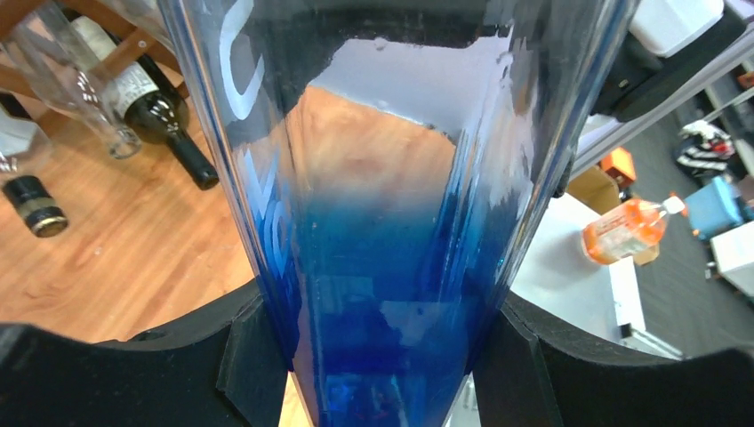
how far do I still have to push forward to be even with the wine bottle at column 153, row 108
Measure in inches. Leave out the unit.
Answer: 10.8
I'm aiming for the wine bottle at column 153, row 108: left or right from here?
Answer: left
